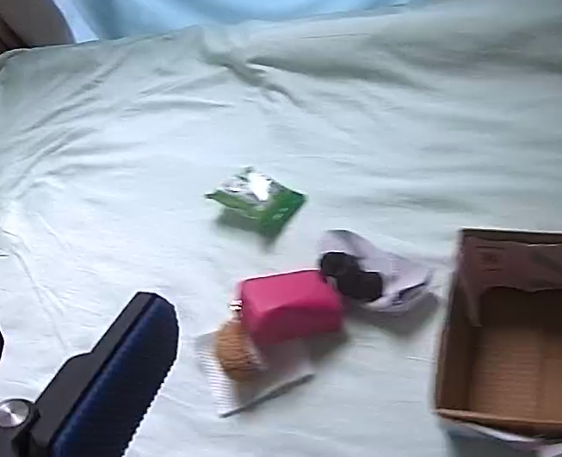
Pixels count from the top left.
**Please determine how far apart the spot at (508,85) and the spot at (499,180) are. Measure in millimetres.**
Around 158mm.

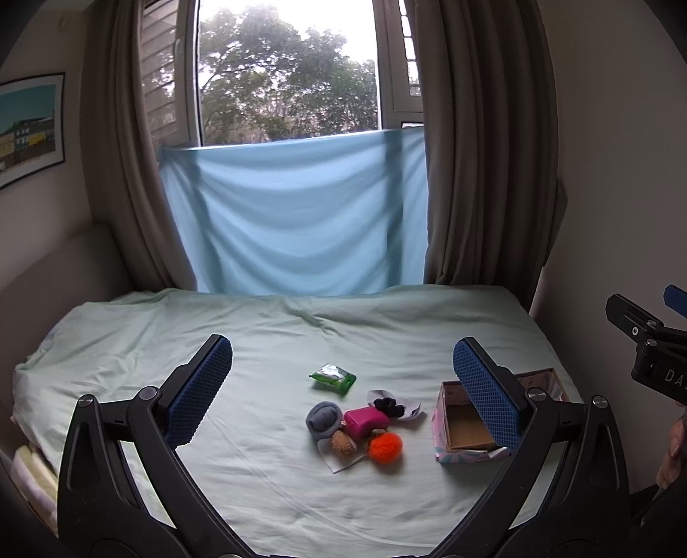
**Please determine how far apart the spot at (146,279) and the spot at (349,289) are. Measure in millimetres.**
Around 1082mm.

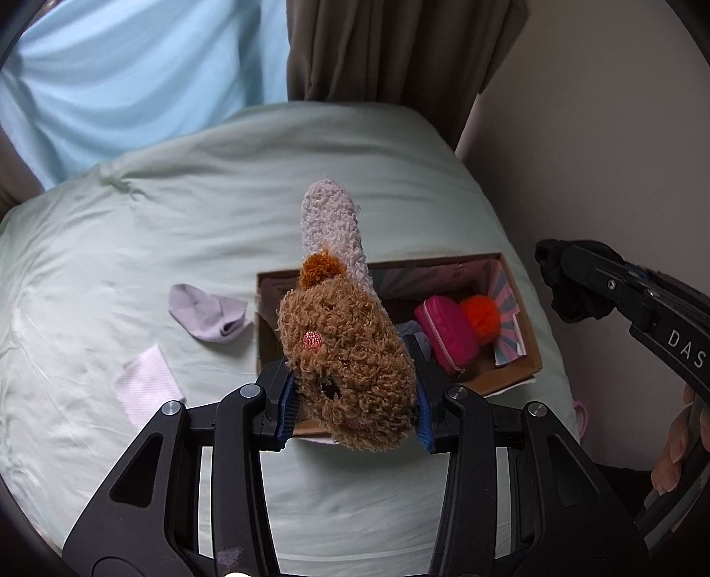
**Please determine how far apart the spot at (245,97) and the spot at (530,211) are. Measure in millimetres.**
Around 912mm.

